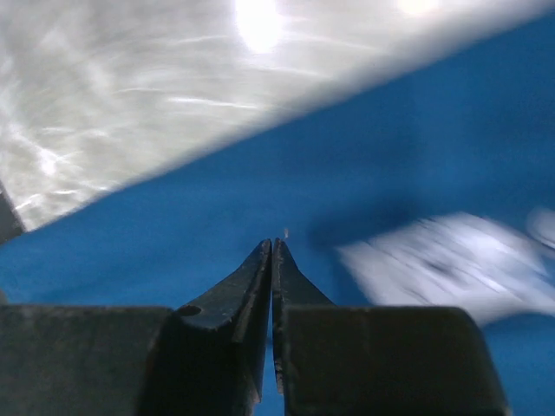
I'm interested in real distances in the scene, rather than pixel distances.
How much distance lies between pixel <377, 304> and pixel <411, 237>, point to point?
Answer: 4.9 cm
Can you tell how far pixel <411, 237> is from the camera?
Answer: 17.8 cm
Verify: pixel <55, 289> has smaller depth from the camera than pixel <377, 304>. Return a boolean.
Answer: False
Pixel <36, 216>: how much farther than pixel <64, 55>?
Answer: 5.7 cm
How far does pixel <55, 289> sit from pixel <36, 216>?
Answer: 5.8 cm
